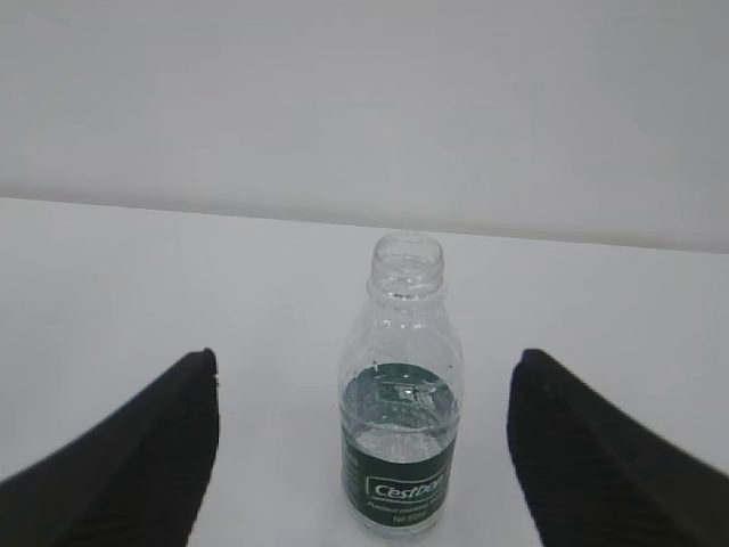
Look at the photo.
So how far is the spot at pixel (238,147) from the bottle at (400,392), in centimetres? Just the number.

35.9

The bottle at (400,392) and the spot at pixel (238,147): how much farther off is the second one, in centimetres? Just the number.

29.0

Judging by depth only, is the spot at pixel (161,364) nearer to the viewer than the spot at pixel (617,427)?

nope

please estimate depth for the spot at pixel (128,139)
Answer in centimetres. Just the number.

54.5

Quick one: depth of the spot at pixel (17,315), in centimetres? Just the number.

45.0

